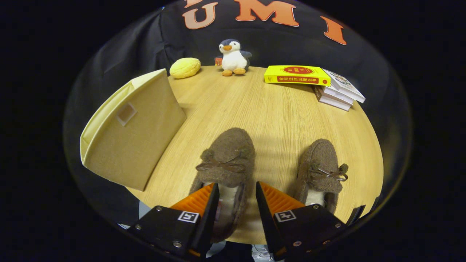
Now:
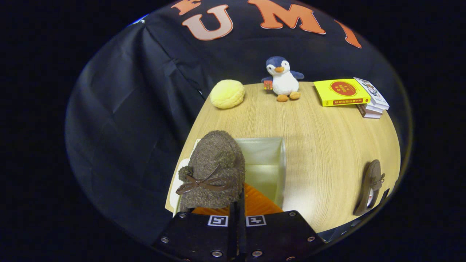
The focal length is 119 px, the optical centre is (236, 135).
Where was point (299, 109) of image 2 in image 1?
[237, 82]
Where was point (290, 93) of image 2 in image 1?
[234, 68]
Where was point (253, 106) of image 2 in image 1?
[200, 77]
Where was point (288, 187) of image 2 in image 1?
[179, 140]
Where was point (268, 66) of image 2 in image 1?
[219, 45]
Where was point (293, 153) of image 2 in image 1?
[202, 111]
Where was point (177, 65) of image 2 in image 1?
[165, 46]
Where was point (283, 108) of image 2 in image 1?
[222, 80]
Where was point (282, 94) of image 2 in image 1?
[227, 69]
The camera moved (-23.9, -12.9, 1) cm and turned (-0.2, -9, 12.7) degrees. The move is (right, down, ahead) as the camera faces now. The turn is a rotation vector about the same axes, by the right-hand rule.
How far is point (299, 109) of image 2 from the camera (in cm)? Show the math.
In image 1: (237, 82)
Lens distortion: too large to triangulate
Estimated depth ≈ 42.7 cm
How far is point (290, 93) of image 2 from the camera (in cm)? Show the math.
In image 1: (234, 68)
Lens distortion: too large to triangulate
Estimated depth ≈ 44.6 cm
